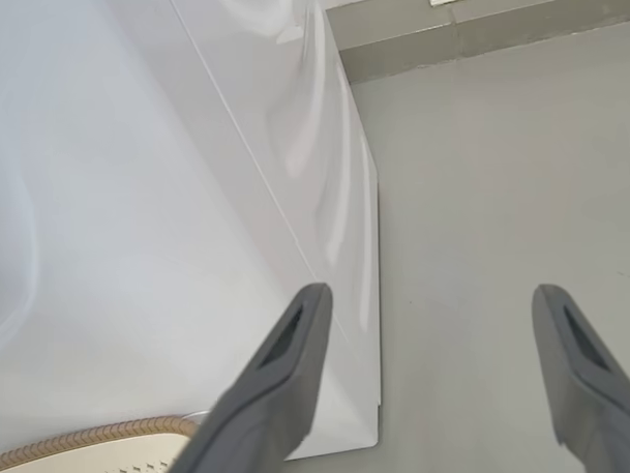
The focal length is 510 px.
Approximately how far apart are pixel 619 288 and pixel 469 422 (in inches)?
8.28

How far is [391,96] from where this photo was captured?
0.90m

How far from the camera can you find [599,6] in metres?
0.82

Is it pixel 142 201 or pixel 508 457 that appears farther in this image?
pixel 508 457

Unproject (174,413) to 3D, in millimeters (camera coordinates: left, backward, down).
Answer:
(103, -413, 133)

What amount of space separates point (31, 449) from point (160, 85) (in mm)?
347

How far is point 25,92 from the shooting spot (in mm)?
226

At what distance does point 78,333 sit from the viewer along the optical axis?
0.34 metres

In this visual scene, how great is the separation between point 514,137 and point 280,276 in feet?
1.76

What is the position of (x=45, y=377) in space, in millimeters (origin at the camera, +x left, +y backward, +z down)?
(178, -382, 94)

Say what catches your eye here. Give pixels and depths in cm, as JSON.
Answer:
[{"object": "washing machine", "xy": [117, 154], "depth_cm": 24.3}]

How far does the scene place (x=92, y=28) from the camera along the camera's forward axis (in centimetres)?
20.2

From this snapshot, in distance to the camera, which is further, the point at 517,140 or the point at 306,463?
the point at 517,140

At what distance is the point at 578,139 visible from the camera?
66.0 centimetres

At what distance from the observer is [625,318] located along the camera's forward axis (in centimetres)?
45.8

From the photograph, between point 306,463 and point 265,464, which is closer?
point 265,464

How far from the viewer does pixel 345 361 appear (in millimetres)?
393
